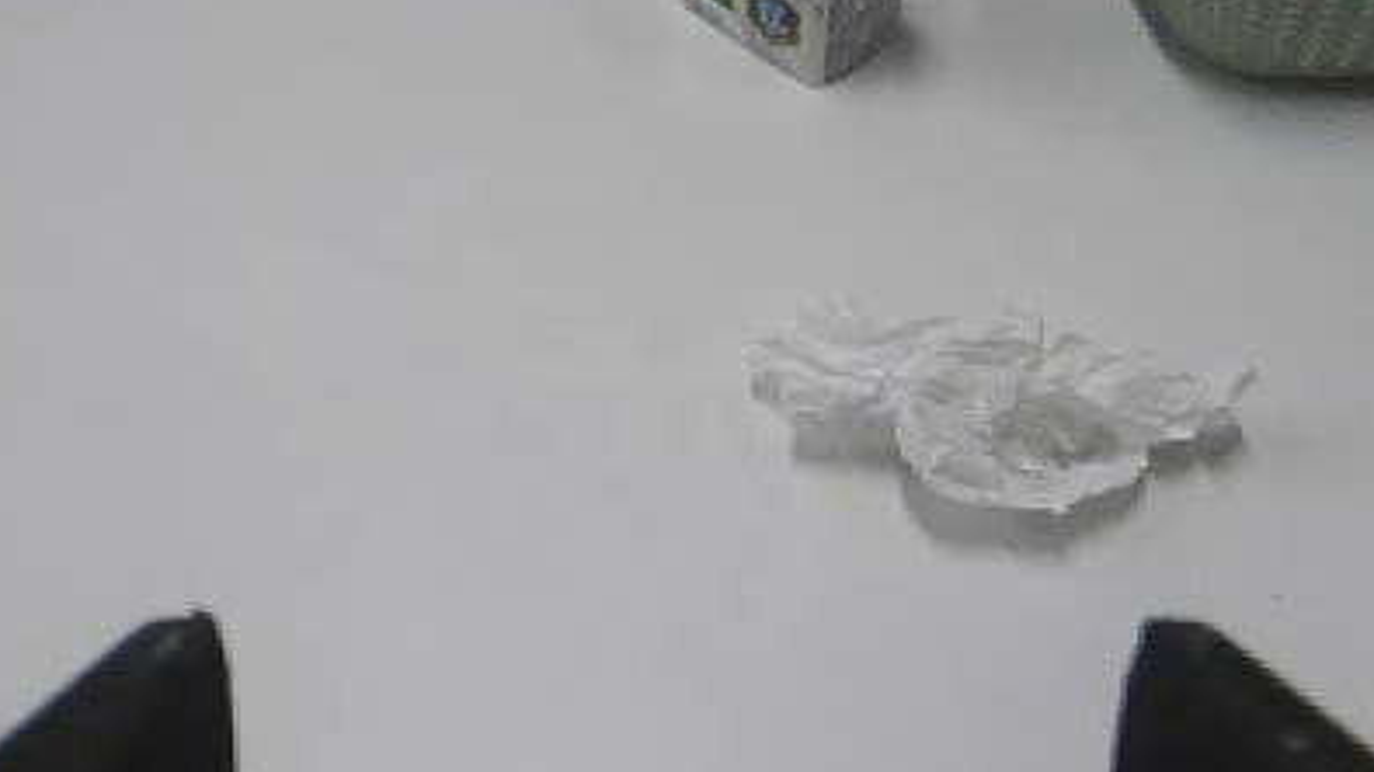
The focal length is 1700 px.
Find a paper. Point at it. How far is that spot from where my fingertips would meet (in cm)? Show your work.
Where the fingertips would meet: pixel (671, 754), depth ≈ 12.0 cm
Paper: pixel (1013, 415), depth ≈ 42.4 cm
Forward = object depth - fingertip depth = 42.4 - 12.0 = 30.4 cm
Right of the fingertips ≈ 9.1 cm
Down from the fingertips ≈ -0.2 cm
Straight-line distance = √(forward² + right² + down²) = √(30.4² + 9.1² + (-0.2)²) = 31.7 cm
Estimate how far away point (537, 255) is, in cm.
48.8
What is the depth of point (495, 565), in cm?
41.7
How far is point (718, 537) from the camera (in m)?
0.421
